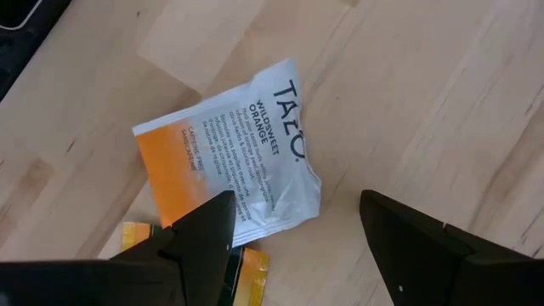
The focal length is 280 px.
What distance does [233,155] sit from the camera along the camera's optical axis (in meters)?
0.12

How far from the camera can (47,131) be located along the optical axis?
0.476 ft

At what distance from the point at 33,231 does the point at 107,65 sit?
0.304 ft

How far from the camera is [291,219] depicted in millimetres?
116

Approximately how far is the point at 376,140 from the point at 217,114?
2.83 inches

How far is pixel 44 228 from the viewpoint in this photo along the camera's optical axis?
13.8 cm

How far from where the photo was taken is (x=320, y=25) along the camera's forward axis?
0.13 meters

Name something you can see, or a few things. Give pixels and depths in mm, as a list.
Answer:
- white-and-orange sachet [232, 167]: 121 mm

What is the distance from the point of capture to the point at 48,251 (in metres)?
0.14

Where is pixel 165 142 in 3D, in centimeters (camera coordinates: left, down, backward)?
(5.3, -0.5, -12.7)

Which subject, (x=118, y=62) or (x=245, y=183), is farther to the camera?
(x=118, y=62)

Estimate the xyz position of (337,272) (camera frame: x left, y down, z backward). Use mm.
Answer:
(-24, 49, -114)

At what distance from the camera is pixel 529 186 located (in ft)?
0.35

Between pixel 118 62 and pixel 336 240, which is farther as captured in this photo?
pixel 118 62

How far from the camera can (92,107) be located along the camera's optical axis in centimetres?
14.3

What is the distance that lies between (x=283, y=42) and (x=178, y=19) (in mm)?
58

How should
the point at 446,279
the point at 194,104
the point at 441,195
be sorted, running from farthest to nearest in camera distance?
the point at 194,104
the point at 441,195
the point at 446,279

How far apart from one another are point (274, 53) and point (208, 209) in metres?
0.08
